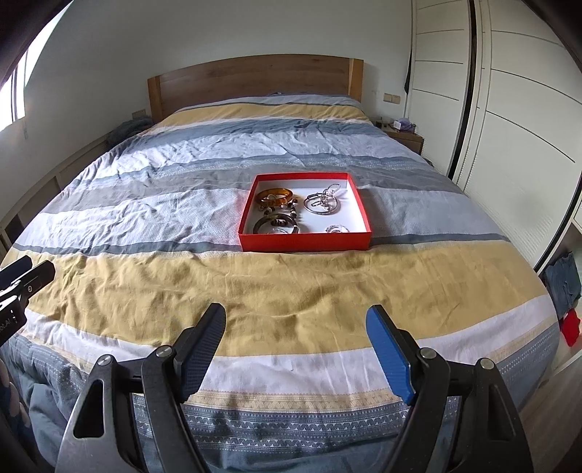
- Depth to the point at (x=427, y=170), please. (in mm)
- 640 millimeters
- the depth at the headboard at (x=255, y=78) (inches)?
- 55.1 inches
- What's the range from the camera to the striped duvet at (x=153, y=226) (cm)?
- 38.7 centimeters
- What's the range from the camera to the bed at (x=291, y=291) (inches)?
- 11.3 inches
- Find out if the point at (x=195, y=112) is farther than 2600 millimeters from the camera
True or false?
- False
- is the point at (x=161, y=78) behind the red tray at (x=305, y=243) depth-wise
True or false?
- True
